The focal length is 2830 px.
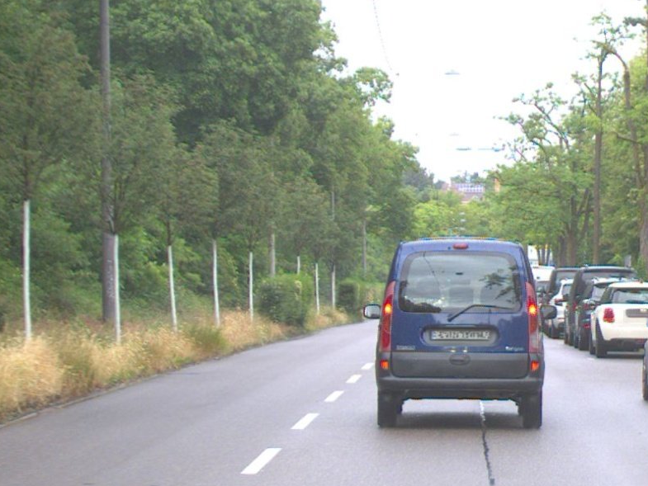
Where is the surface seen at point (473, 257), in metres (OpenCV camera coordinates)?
(1.40, 0.13, 26.40)

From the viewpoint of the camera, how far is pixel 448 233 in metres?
26.8

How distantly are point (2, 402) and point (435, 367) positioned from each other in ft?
17.9

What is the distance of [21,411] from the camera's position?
30.1 metres

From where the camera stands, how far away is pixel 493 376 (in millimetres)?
26328

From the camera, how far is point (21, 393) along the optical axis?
100 feet

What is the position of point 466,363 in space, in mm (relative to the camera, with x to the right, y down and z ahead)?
(1333, 1117, 26302)

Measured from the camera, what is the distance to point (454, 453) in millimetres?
22756

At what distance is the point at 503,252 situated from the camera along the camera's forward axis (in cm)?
2652

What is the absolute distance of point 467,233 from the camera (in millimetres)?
26643

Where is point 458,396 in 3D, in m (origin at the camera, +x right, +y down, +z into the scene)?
(1.28, 1.45, 26.86)

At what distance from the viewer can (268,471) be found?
68.3 feet

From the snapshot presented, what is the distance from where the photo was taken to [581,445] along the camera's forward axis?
24.3 meters
